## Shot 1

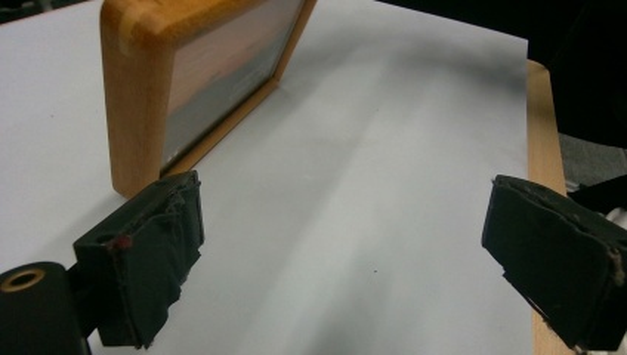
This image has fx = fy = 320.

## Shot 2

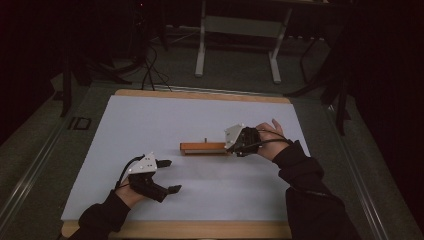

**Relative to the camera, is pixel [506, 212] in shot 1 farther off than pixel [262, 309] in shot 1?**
No

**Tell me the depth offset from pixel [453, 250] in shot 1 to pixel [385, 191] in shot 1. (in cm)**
Pixel [385, 191] in shot 1 is 2.8cm farther back.

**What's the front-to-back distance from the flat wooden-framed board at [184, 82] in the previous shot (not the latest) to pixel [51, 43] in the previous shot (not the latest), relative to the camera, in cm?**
Close to 16.1cm.

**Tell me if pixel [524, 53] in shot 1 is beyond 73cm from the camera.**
No

